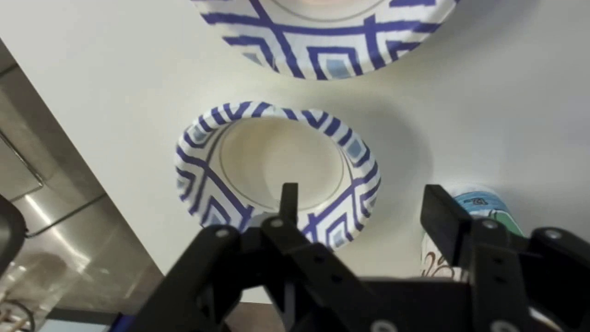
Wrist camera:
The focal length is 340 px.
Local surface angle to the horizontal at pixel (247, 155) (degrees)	23°
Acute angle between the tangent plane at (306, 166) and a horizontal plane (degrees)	1°
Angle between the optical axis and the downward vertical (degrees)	39°
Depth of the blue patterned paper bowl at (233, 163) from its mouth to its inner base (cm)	5 centimetres
